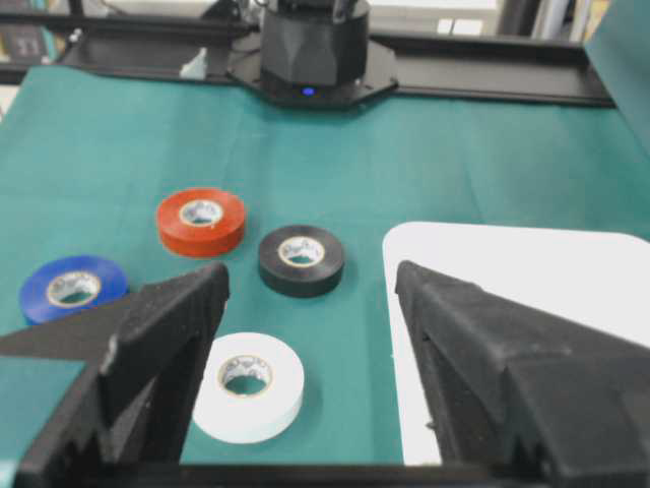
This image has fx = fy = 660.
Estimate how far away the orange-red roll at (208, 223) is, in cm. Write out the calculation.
Physical size ~ 7.2 cm
Opposite edges: (156, 223), (245, 223)
Size in the image = 245 - 156 = 89 px
Distance from the camera = focal length * physical size / size in the image = 660 * 7.2 / 89 = 53.4 cm
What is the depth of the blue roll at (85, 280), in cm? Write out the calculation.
Physical size ~ 7.1 cm
Opposite edges: (21, 300), (121, 269)
Size in the image = sqrt((121 - 21)**2 + (300 - 269)**2) = 105 px
Distance from the camera = focal length * physical size / size in the image = 660 * 7.1 / 105 = 44.6 cm
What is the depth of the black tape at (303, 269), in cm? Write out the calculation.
Physical size ~ 6.6 cm
Opposite edges: (259, 261), (343, 261)
Size in the image = 343 - 259 = 84 px
Distance from the camera = focal length * physical size / size in the image = 660 * 6.6 / 84 = 51.9 cm
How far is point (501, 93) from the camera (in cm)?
79.9
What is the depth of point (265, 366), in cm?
43.6
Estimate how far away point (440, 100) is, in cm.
78.4
